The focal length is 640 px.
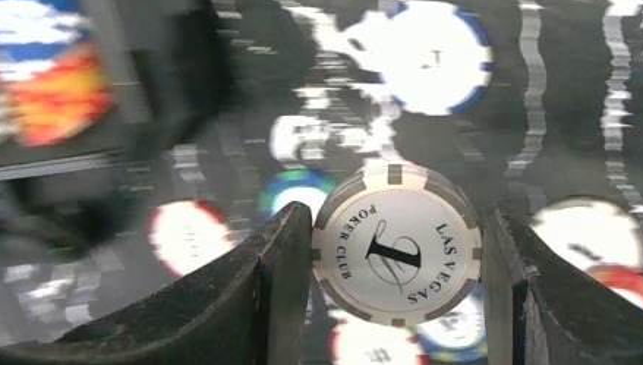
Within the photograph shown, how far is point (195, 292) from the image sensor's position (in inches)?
3.80

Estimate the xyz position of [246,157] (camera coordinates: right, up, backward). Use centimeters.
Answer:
(-3.0, 1.1, -27.5)

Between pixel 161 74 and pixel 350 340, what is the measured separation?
0.135m

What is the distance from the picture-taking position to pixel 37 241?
0.326 meters

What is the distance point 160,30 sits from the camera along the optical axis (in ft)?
0.756

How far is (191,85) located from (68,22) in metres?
0.044

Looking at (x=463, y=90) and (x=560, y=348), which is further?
(x=463, y=90)

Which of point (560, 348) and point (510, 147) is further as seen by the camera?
point (510, 147)

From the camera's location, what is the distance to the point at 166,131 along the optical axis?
0.233 metres

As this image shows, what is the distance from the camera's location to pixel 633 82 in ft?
0.604

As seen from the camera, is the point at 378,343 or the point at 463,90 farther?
the point at 378,343

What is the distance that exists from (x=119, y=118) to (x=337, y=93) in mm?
76

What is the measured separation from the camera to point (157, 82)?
22.7 centimetres

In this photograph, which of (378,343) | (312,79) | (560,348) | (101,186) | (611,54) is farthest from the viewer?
(101,186)

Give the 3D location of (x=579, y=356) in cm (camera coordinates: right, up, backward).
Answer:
(2.4, -1.6, -5.8)

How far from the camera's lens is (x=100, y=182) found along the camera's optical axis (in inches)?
12.88

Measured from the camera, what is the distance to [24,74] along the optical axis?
0.736ft

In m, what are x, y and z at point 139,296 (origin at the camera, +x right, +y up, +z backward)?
(-0.089, -0.057, -0.343)

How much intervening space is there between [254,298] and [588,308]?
0.167ft

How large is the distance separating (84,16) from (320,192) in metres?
0.105

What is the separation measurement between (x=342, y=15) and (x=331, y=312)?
0.418 ft

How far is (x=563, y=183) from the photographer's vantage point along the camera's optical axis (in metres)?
0.207

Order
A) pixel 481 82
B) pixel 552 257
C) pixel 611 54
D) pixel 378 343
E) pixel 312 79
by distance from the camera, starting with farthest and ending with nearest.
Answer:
1. pixel 378 343
2. pixel 312 79
3. pixel 481 82
4. pixel 611 54
5. pixel 552 257
